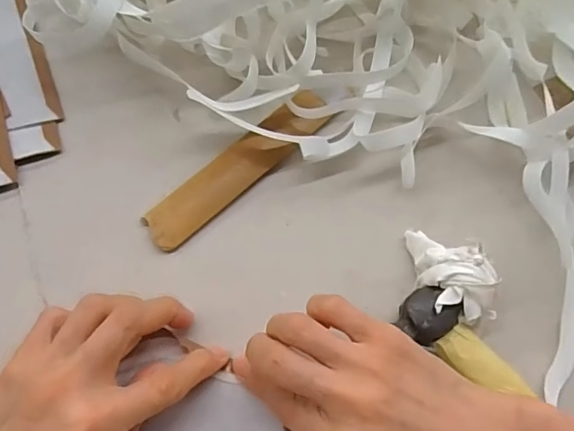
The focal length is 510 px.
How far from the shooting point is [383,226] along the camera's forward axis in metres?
0.333

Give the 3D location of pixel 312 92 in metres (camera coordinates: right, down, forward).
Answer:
(0.018, -0.088, 0.366)

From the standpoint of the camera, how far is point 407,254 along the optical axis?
0.324 m

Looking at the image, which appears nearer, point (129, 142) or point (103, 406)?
point (103, 406)

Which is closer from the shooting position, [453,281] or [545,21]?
[453,281]

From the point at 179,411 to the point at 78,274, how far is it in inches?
4.08

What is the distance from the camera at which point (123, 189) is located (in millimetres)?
335

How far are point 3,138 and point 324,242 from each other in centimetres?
22.3

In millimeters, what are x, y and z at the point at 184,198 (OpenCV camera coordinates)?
(-66, -11, 331)

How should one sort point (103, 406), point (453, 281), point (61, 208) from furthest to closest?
point (61, 208), point (453, 281), point (103, 406)

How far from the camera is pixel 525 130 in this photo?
32.8 cm

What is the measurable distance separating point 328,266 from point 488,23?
207 millimetres

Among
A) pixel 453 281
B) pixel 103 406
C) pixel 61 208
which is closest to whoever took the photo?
pixel 103 406

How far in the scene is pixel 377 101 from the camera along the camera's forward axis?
1.139ft

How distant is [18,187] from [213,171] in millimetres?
127

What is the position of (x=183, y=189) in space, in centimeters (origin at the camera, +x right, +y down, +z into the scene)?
(-6.8, -1.7, 33.3)

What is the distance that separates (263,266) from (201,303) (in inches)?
1.73

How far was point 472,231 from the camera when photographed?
0.328 meters

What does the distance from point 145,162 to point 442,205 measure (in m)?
0.200

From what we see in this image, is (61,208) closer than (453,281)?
No

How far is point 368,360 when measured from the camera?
241 mm

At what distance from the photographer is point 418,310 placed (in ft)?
0.954

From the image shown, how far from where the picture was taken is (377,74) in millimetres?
358
